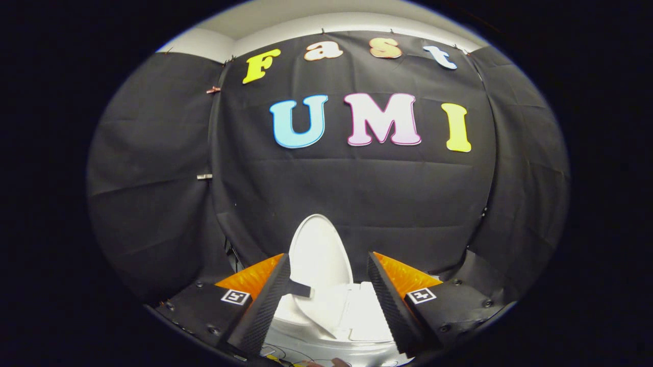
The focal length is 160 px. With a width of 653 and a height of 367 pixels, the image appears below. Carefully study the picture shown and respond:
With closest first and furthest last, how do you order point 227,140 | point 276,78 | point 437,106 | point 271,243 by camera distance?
point 437,106
point 276,78
point 227,140
point 271,243

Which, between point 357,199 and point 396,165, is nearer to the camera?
point 396,165

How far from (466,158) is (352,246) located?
899 mm

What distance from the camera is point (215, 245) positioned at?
0.91 meters

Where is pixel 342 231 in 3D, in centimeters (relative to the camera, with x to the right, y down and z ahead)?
(6.4, 30.2, 93.4)

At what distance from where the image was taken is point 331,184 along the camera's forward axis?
87.5 cm

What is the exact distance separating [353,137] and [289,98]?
0.47 meters

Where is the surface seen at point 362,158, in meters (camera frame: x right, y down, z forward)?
(0.159, -0.162, 0.803)

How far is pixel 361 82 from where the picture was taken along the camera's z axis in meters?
0.70

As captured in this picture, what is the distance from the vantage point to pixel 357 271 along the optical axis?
3.274 feet

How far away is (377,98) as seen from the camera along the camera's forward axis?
711 millimetres

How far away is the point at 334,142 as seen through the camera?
2.679 feet

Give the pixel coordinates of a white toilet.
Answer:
(357, 318)

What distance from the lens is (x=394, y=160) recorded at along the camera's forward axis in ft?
2.52

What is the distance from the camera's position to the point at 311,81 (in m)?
0.76

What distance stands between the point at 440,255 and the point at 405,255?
0.896 ft

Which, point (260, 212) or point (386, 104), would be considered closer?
point (386, 104)

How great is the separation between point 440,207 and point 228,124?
148.6cm
